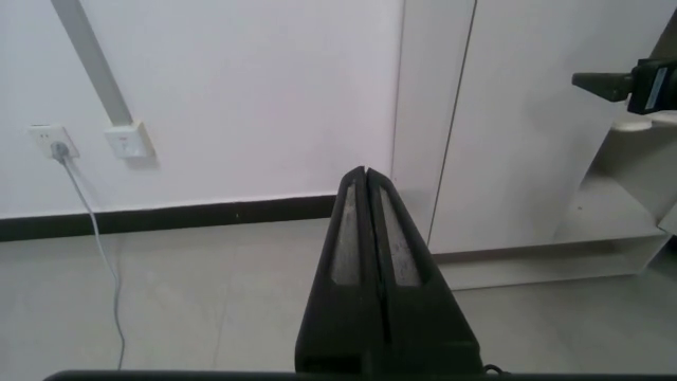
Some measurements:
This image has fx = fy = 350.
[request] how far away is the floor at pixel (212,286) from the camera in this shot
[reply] The floor at pixel (212,286) appears at a camera distance of 61.8 centimeters.
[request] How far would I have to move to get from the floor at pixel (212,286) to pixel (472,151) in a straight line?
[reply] In the real scene, the floor at pixel (212,286) and pixel (472,151) are separated by 48.8 centimeters, point to point.
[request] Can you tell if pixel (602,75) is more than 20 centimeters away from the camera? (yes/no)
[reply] Yes.
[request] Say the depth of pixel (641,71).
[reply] The range from the camera to pixel (641,71) is 23.4 centimeters.
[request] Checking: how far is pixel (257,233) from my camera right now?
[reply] The scene depth at pixel (257,233) is 69.5 centimeters.
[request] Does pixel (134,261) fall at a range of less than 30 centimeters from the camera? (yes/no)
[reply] No.
